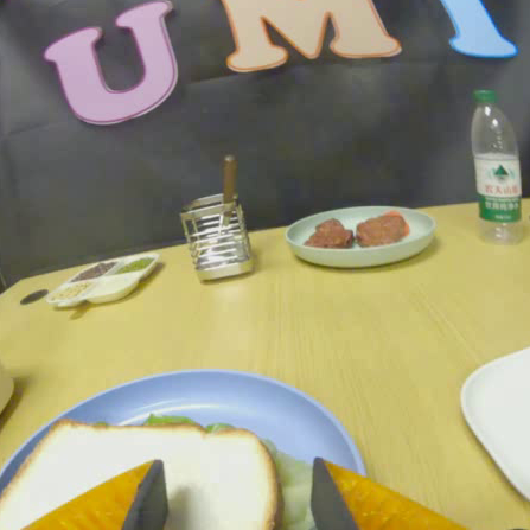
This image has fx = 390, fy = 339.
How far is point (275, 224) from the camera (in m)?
0.813
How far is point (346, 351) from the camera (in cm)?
31.4
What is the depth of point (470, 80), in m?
0.570
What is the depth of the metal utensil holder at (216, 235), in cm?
53.1
